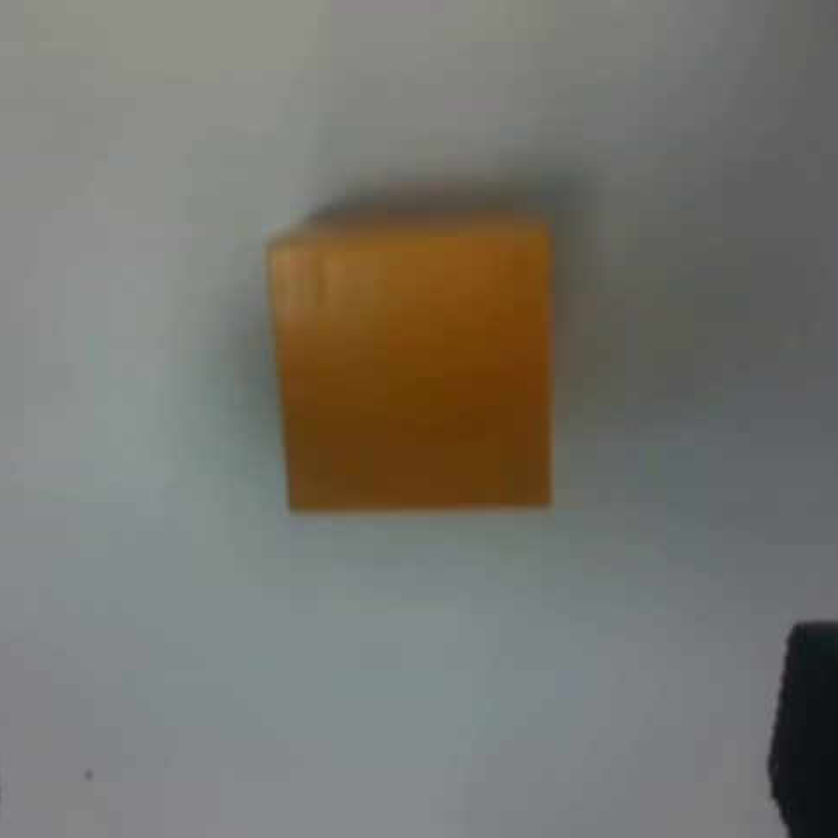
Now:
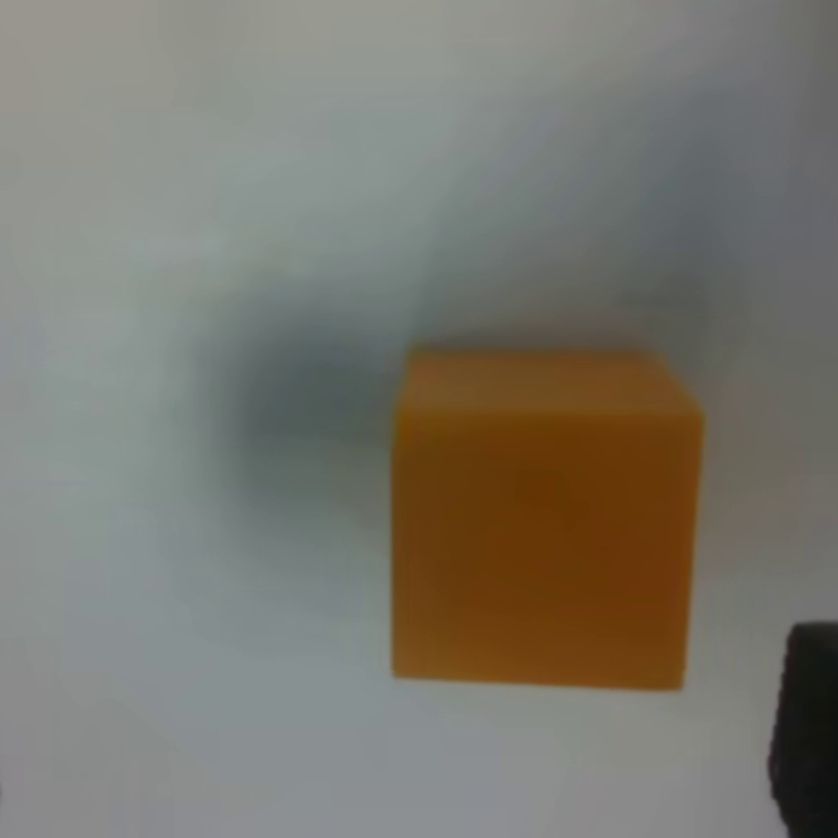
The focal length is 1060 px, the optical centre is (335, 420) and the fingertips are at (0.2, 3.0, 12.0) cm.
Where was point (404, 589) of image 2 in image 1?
[295, 429]
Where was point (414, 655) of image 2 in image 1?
[309, 488]
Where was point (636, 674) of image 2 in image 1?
[508, 489]
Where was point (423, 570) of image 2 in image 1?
[311, 410]
